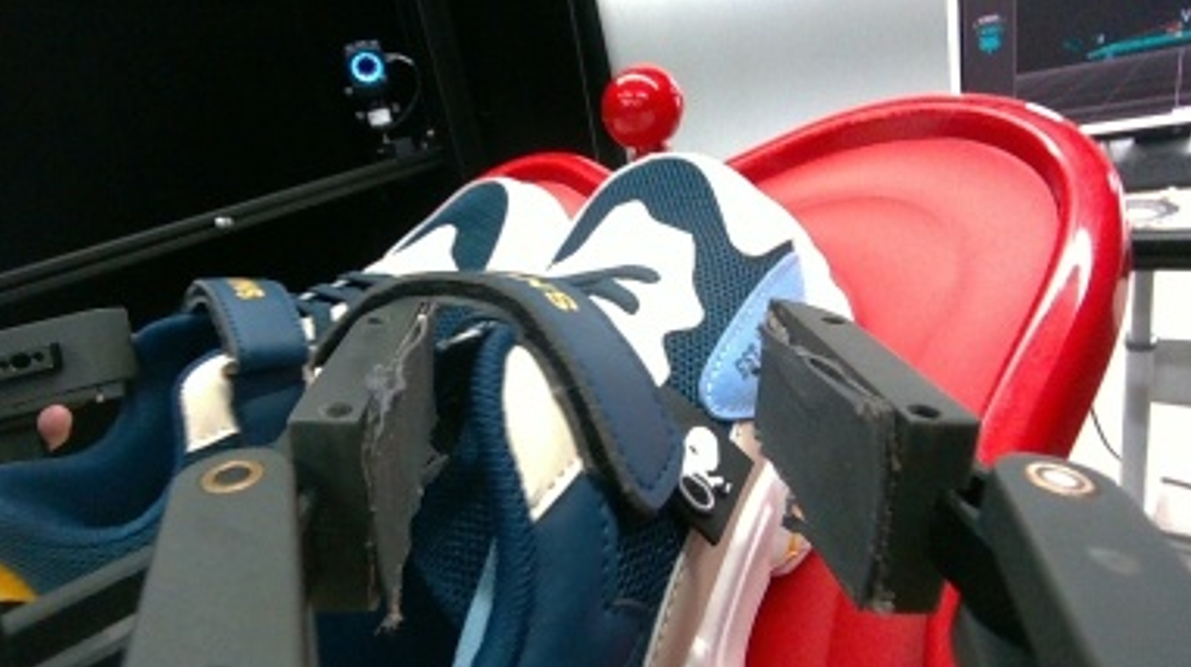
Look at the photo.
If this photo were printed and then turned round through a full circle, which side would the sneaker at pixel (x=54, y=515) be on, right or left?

Left

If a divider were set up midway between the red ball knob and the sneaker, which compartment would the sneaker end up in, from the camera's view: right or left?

Left

